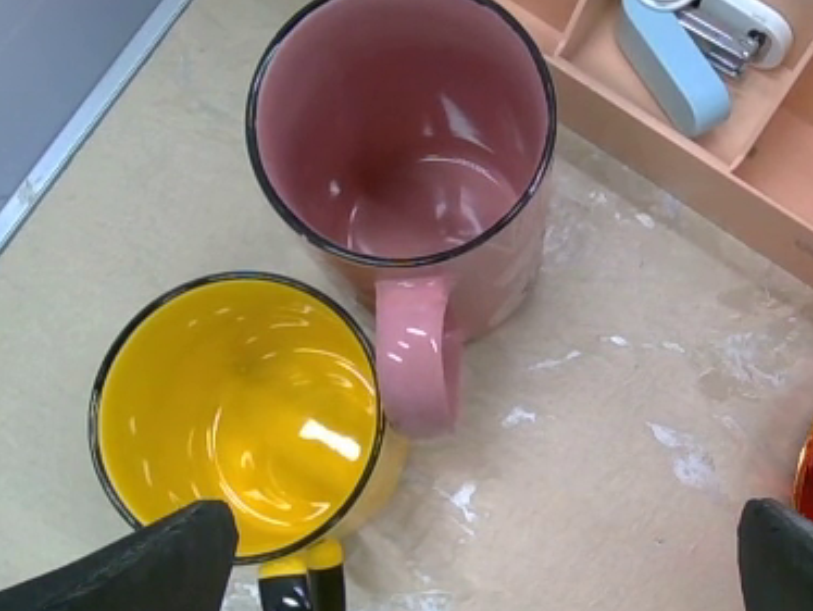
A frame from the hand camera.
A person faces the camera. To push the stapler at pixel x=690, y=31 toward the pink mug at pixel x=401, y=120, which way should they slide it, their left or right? right
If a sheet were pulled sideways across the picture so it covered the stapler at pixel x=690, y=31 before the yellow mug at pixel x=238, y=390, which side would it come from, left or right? right
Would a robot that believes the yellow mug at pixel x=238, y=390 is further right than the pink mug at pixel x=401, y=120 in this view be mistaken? yes
